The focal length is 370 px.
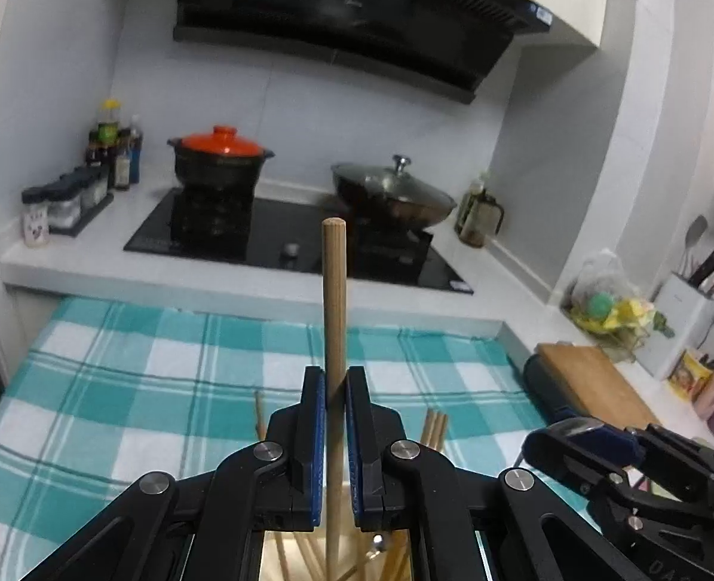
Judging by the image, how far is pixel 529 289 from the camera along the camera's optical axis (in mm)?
954

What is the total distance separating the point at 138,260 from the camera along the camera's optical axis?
1.878 ft

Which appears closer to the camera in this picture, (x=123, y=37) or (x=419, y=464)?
(x=419, y=464)

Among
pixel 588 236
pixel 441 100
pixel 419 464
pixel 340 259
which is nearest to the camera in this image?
pixel 419 464

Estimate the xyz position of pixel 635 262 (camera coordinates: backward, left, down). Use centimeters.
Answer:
(-79.2, -76.0, -6.9)

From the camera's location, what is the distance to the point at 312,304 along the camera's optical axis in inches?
24.47

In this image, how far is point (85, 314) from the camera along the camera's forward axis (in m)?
0.48

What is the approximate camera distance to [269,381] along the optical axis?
0.50 m

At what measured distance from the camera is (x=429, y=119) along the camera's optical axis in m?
1.07

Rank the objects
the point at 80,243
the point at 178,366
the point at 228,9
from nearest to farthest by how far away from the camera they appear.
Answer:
the point at 178,366 < the point at 80,243 < the point at 228,9

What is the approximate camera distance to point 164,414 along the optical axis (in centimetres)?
39.6

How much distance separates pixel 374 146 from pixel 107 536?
114.7 cm

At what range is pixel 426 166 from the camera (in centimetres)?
114.8

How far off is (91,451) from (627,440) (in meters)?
0.47

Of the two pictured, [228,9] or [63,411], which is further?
[228,9]

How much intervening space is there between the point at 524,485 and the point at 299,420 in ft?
0.19

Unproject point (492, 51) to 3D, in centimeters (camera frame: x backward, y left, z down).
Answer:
(-81.4, -38.5, -65.0)

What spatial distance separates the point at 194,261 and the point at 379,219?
41.0cm

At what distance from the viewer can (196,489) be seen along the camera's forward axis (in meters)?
0.07

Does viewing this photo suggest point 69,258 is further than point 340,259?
Yes

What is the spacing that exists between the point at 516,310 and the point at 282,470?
0.83 meters

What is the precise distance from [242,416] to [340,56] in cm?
89.4

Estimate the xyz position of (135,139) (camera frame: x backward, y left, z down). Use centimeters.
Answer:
(-81.8, 60.1, -41.4)
